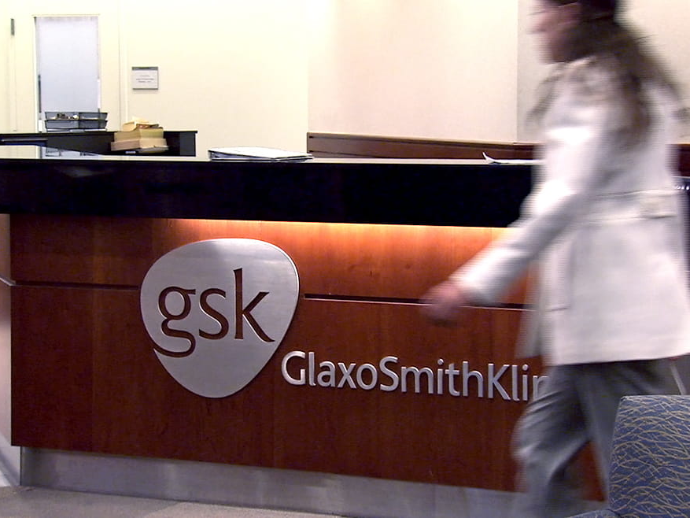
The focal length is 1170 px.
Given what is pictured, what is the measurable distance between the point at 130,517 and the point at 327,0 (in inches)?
272

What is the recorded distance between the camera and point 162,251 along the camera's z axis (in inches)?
147

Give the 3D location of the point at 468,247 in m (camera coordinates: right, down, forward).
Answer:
(0.36, -0.03, 3.40)

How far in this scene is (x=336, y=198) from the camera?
339 cm

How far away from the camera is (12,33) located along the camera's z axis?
11479mm

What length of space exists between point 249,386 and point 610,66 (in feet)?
6.15

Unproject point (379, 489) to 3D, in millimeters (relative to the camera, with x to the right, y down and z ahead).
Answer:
(107, 715, 3639)

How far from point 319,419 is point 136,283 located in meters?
0.74

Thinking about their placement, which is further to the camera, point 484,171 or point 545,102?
point 484,171

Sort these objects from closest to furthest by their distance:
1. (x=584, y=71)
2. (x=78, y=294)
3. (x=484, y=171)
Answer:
1. (x=584, y=71)
2. (x=484, y=171)
3. (x=78, y=294)

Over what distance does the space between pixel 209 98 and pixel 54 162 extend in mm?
7699

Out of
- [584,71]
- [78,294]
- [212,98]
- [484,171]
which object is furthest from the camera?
[212,98]

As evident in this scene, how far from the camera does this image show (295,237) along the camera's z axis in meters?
3.59

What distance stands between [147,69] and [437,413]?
836 centimetres

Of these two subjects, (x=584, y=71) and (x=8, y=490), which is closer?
(x=584, y=71)

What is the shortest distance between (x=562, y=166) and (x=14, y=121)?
33.3ft

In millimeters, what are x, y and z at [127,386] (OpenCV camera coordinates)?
(-712, 418, 3824)

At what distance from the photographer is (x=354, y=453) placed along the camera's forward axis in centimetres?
363

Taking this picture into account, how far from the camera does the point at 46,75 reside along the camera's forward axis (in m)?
11.5

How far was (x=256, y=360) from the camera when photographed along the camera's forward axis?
12.1 ft

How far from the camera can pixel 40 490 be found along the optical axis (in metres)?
3.94

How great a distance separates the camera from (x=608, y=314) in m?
2.21
